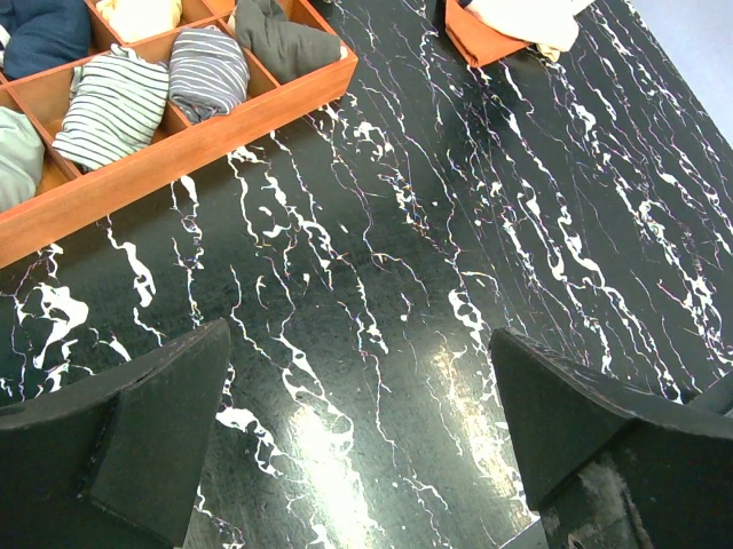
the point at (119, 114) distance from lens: 308 millimeters
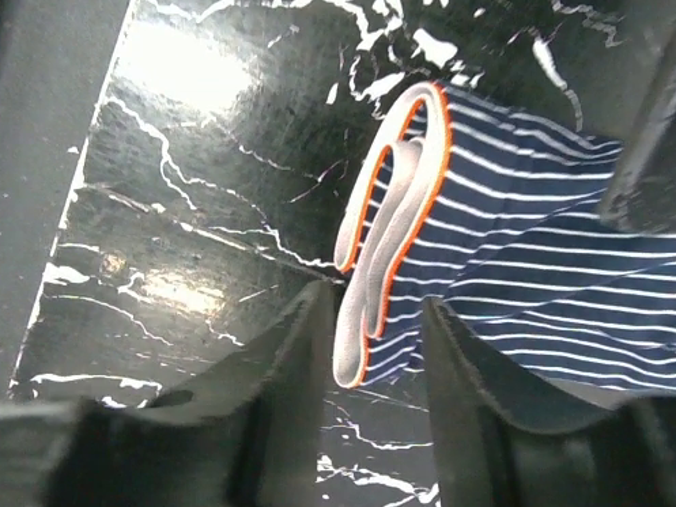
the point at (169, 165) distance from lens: 174 millimeters
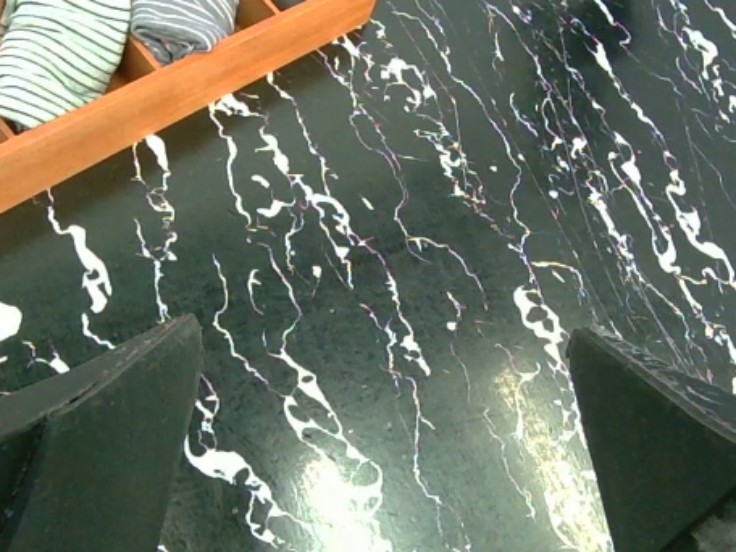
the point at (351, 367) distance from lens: 368 millimeters
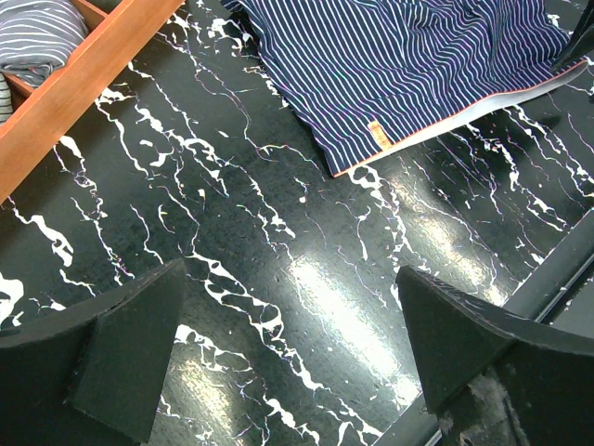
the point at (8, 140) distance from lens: 270 millimeters
